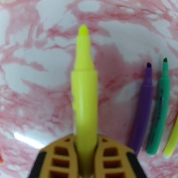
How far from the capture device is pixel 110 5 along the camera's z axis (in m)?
0.120

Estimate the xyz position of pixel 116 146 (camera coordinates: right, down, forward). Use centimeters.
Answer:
(1.9, 3.9, 7.0)

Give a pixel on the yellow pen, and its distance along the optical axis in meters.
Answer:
[84, 87], 0.063 meters

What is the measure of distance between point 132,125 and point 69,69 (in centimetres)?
9.1

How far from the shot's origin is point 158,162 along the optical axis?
11.9 cm

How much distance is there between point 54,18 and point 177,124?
0.208m

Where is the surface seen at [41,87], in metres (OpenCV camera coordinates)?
(-0.050, -0.001, 0.114)

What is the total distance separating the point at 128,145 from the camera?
0.112 metres

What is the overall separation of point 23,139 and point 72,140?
78mm

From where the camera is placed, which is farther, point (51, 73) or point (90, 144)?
point (51, 73)

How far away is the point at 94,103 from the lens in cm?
6.6

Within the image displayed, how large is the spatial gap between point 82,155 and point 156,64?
12.5 centimetres

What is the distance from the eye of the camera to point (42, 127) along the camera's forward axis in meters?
0.113

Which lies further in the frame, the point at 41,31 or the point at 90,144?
the point at 41,31

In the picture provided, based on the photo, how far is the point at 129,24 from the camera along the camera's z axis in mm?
121

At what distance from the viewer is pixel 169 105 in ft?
0.397

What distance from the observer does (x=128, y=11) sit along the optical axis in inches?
4.78
